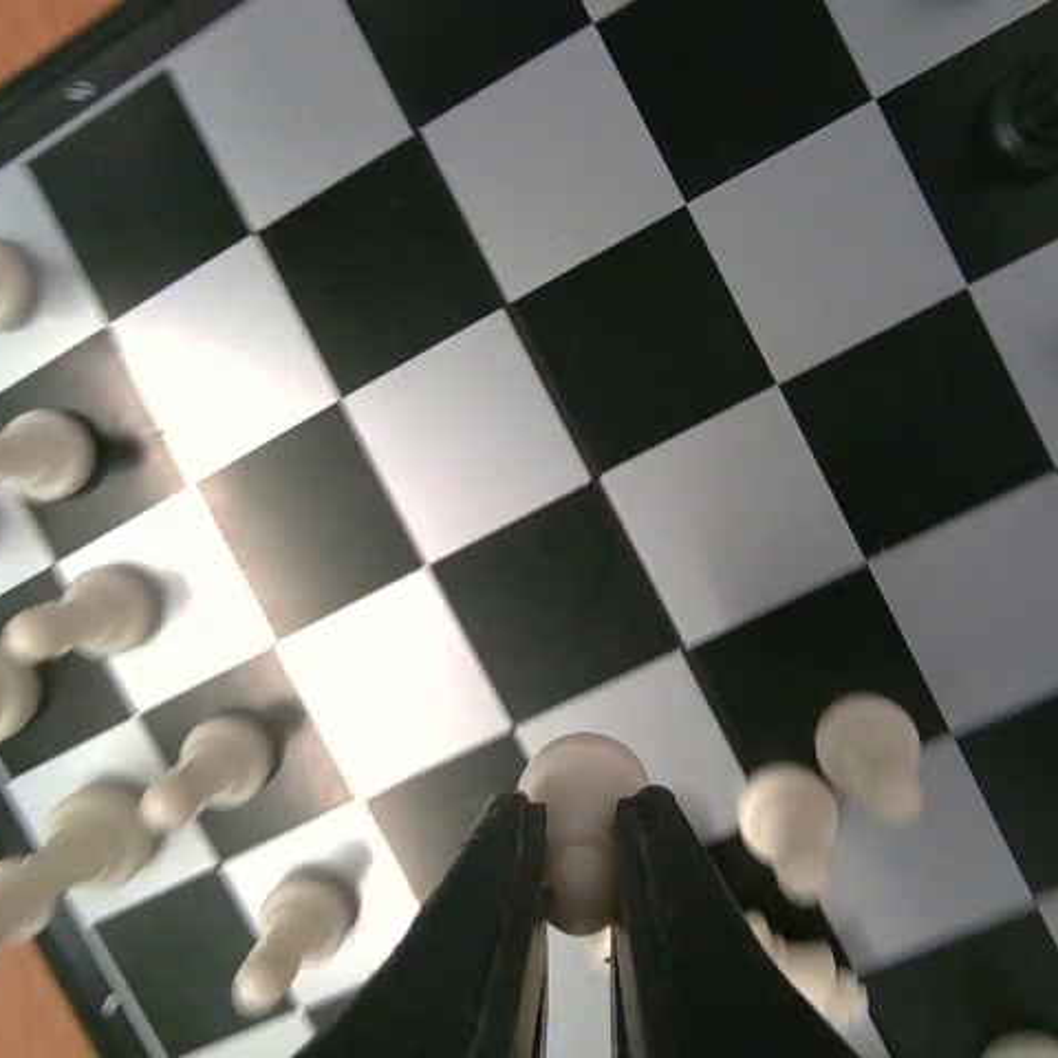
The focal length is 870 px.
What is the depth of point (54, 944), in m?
0.167
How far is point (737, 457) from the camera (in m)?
0.138
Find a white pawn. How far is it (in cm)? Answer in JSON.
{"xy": [867, 737], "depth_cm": 13.0}
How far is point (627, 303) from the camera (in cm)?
13.7
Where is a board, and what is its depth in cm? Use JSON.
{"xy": [554, 369], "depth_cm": 14.0}
